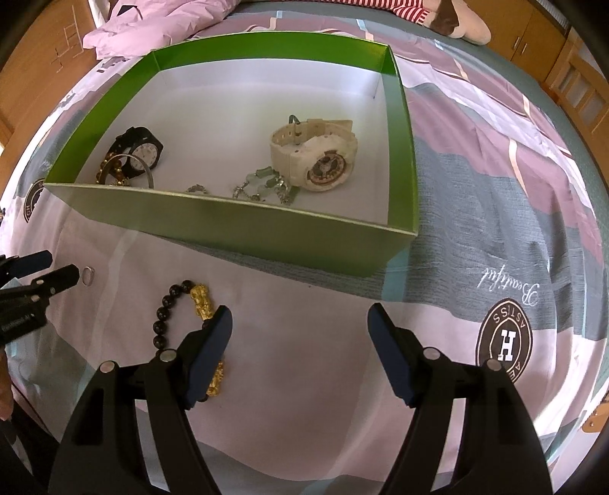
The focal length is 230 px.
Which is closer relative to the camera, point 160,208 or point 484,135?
point 160,208

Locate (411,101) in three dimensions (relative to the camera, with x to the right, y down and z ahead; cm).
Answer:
(13.0, -17.3, 21.5)

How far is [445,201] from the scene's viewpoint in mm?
168

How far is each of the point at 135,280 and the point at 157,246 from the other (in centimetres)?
3.2

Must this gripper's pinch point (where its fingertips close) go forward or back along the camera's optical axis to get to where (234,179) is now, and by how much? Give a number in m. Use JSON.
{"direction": "forward", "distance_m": 0.046}

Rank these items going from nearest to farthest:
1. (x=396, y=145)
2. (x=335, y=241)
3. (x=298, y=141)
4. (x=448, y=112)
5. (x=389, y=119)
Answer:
(x=335, y=241)
(x=396, y=145)
(x=389, y=119)
(x=298, y=141)
(x=448, y=112)

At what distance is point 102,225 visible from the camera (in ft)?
0.532

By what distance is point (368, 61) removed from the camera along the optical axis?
0.558 feet

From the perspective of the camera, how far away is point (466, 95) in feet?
0.803

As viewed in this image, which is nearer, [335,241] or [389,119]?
[335,241]

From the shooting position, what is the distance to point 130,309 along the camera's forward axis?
13.9cm

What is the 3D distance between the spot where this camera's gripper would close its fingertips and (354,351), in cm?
4.3

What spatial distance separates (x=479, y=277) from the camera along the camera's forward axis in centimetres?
14.8

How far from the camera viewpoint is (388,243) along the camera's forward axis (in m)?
0.094

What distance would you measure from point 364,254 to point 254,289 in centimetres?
7.4

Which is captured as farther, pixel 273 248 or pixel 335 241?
pixel 273 248

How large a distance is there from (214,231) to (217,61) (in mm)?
218

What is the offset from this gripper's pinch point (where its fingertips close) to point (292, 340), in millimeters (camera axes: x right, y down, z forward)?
(-7, 21, 7)

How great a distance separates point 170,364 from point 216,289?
84mm

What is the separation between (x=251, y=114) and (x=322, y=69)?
0.296ft

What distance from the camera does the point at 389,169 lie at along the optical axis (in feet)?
0.441

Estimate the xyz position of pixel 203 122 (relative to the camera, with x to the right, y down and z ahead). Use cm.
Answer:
(-10.0, -12.8, 20.0)

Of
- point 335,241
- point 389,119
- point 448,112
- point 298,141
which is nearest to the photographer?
point 335,241

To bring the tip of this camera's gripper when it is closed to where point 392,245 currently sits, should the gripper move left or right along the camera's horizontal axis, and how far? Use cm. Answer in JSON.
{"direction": "right", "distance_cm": 3.7}

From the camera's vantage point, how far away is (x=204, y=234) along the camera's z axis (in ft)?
0.429

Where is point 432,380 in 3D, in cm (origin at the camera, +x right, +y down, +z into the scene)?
(4.2, 4.3, 5.8)

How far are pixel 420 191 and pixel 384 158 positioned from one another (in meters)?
0.044
